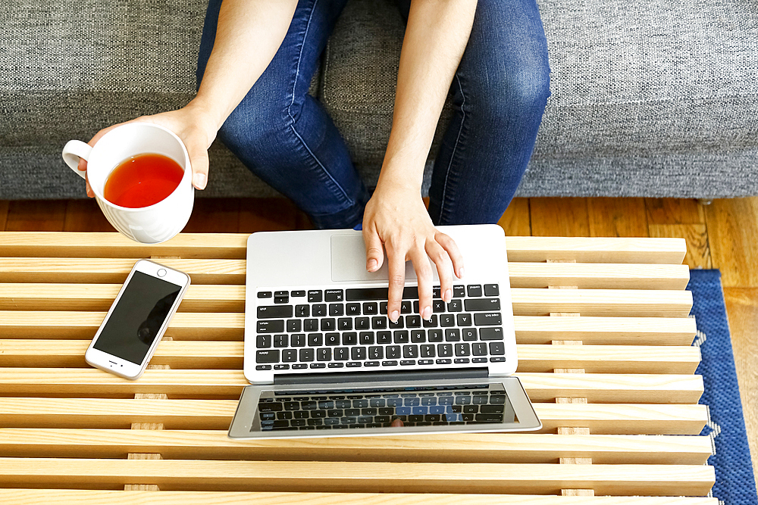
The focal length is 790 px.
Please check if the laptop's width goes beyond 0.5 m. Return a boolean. False
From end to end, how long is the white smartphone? 0.140 m
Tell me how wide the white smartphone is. 0.067 m
